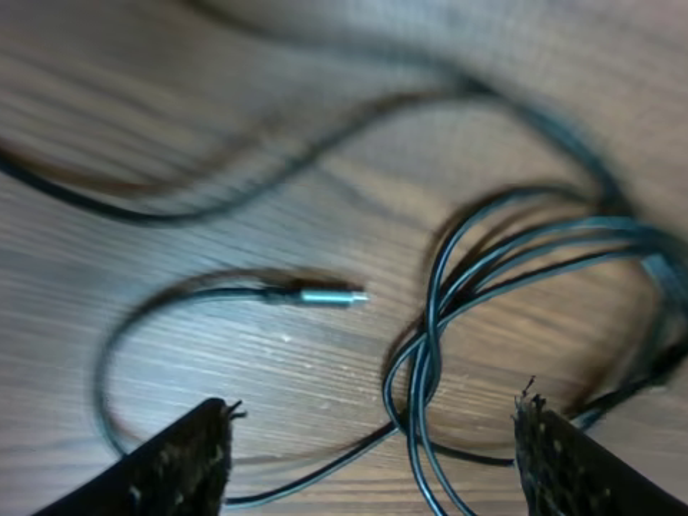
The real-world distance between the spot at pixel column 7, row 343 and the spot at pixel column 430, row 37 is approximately 19 cm.
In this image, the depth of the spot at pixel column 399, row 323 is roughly 21 cm.
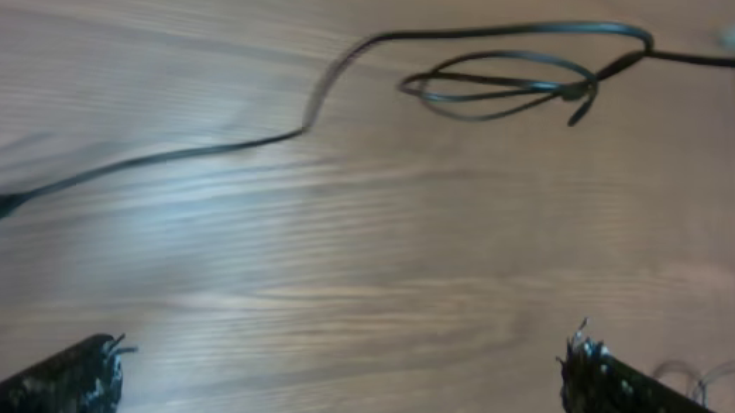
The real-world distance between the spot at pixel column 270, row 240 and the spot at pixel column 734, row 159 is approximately 83 cm.
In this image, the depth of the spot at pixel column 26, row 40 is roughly 32 cm.
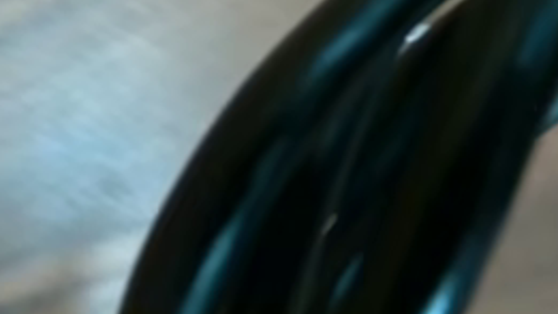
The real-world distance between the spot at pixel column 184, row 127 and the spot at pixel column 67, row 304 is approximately 8 cm.
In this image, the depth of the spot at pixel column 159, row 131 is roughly 25 cm.
